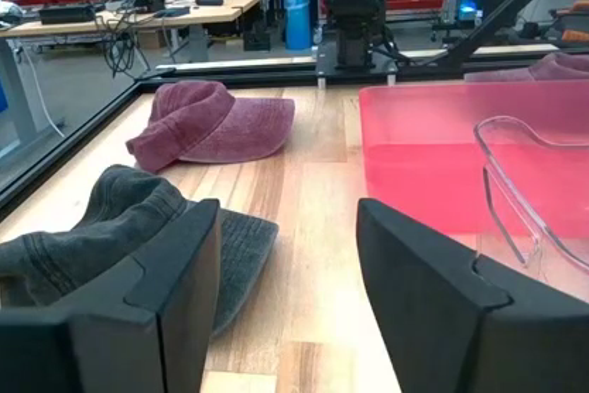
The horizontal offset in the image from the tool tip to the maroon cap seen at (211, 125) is 5.6 cm to the left.
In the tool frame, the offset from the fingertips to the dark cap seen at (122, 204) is 11.4 cm to the left, 11.7 cm down and 23.2 cm forward.
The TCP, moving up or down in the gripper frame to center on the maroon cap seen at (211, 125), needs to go 10.7 cm down.
